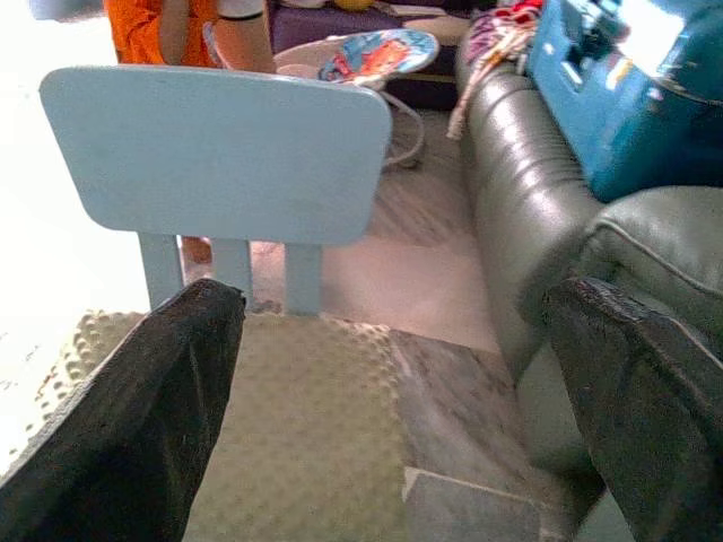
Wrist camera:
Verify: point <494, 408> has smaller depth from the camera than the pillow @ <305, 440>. no
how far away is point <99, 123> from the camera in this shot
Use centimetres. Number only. 50.3
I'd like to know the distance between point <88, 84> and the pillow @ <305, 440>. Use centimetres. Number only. 44.9
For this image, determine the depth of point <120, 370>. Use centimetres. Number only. 6.4
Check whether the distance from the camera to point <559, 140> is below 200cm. yes
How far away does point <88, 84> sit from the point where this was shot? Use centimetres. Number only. 48.1
